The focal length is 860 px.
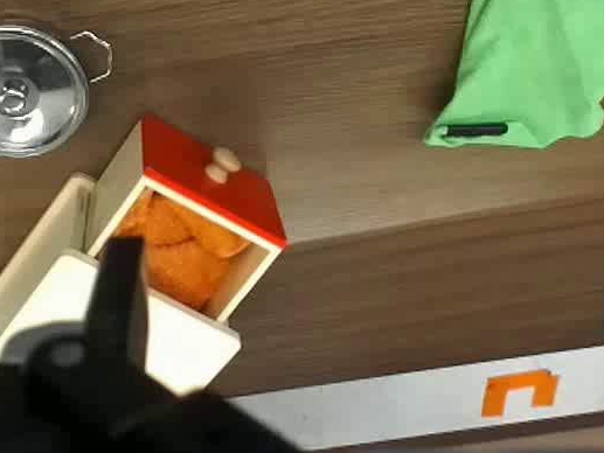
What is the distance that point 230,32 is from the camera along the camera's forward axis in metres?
0.598

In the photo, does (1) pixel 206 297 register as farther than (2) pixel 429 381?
No

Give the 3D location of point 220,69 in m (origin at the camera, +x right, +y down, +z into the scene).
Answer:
(-0.060, -0.114, 0.613)

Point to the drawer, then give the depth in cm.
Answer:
(238, 203), 60.1 cm

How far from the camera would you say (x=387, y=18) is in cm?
60.6

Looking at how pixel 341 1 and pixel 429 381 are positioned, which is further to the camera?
pixel 429 381

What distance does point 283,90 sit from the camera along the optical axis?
0.628 metres

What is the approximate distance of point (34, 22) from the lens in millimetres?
578

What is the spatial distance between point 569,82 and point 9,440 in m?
0.592

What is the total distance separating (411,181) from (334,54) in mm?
129

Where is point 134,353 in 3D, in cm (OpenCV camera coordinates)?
(-2.5, 1.9, 12.6)

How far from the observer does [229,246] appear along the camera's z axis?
0.647 meters

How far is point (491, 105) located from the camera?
2.089 ft

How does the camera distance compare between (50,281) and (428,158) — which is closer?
(50,281)

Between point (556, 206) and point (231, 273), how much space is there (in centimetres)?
27.4

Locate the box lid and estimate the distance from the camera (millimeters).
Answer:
[193,346], 619 millimeters

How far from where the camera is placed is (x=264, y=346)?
2.530 feet

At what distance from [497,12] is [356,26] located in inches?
3.83

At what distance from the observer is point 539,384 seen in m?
1.920
